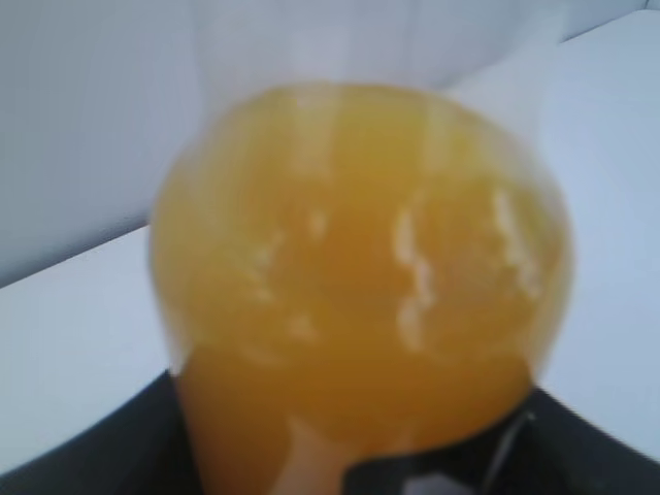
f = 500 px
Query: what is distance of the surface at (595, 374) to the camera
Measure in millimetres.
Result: 206 mm
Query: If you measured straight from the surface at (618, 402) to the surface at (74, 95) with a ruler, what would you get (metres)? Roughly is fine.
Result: 0.24 m
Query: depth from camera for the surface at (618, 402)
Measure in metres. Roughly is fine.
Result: 0.20 m
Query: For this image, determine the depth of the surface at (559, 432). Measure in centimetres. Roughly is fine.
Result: 8 cm
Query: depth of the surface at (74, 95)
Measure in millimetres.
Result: 203 mm
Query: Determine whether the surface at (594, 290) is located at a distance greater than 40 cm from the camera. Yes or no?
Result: no
